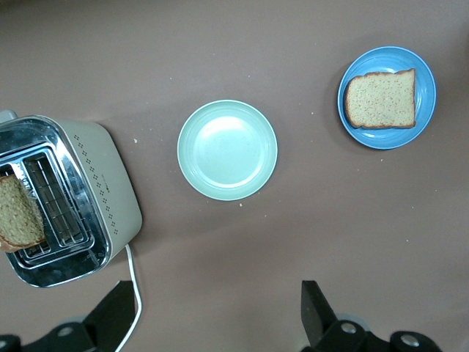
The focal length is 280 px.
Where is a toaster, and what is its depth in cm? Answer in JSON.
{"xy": [67, 164], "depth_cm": 40.3}
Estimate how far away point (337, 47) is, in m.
0.56
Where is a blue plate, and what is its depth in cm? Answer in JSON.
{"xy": [386, 59], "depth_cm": 56.0}
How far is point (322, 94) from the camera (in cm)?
57.5
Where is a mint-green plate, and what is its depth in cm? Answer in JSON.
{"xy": [227, 143], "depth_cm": 57.9}
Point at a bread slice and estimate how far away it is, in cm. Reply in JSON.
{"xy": [379, 102], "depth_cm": 55.9}
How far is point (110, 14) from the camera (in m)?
0.54
